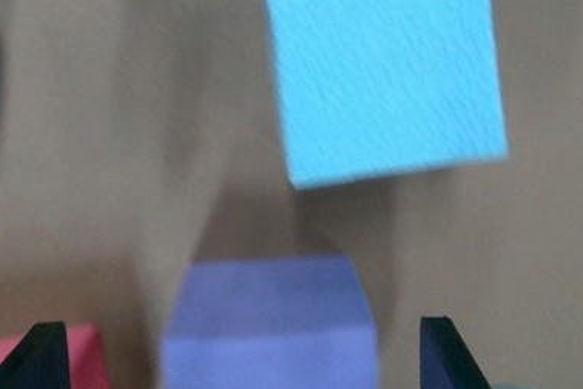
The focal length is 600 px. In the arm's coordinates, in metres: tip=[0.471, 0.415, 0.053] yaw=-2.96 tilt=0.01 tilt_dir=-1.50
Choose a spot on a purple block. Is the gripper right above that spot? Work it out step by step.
Purple block: pixel (269, 345)
Spot straight below the gripper: (245, 329)
Offset right in the picture ~ 0.007 m
Offset up in the picture ~ -0.001 m
Picture right, in the arm's axes = (cos(yaw), sin(yaw)) = (cos(-2.96), sin(-2.96)) = (-0.984, -0.181)
Picture up, in the arm's axes = (-sin(yaw), cos(yaw)) = (0.181, -0.984)
Move = offset right * picture right + offset up * picture up = 0.007 * (-0.984, -0.181) + (-0.001) * (0.181, -0.984) = (-0.007, 0.000) m
Target = tip + move = (0.471, 0.415) + (-0.007, 0.000) = (0.464, 0.415) m
Length of the move = sqrt((-0.007)**2 + 0.000**2) = 0.007 m
Lined up (within 0.02 m)? 0.007 < 0.02, so yes
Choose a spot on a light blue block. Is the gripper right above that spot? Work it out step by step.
Light blue block: pixel (384, 51)
Spot straight below the gripper: (245, 329)
Offset right in the picture ~ 0.037 m
Offset up in the picture ~ 0.076 m
Picture right, in the arm's axes = (cos(yaw), sin(yaw)) = (cos(-2.96), sin(-2.96)) = (-0.984, -0.181)
Picture up, in the arm's axes = (-sin(yaw), cos(yaw)) = (0.181, -0.984)
Move = offset right * picture right + offset up * picture up = 0.037 * (-0.984, -0.181) + 0.076 * (0.181, -0.984) = (-0.023, -0.081) m
Target = tip + move = (0.471, 0.415) + (-0.023, -0.081) = (0.448, 0.334) m
Length of the move = sqrt((-0.023)**2 + (-0.081)**2) = 0.084 m
Lined up (within 0.02 m)? 0.084 >= 0.02, so no
